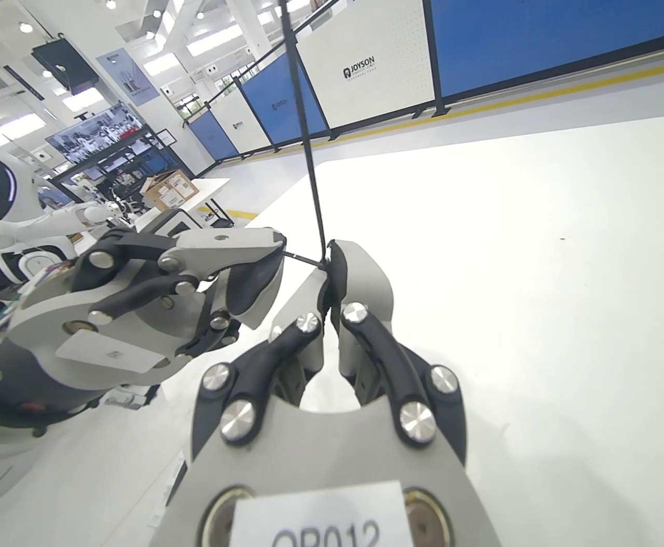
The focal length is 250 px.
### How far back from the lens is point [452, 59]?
Its depth is about 5.7 feet.

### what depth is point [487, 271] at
Depth: 0.8 feet.

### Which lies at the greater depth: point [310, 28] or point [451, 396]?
Point [310, 28] is more distant.

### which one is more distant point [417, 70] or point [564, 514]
Looks like point [417, 70].

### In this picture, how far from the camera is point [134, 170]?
About 11.2 feet.

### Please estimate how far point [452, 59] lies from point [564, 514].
approx 7.9 feet

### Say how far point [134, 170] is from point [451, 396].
They're about 15.5 feet apart.

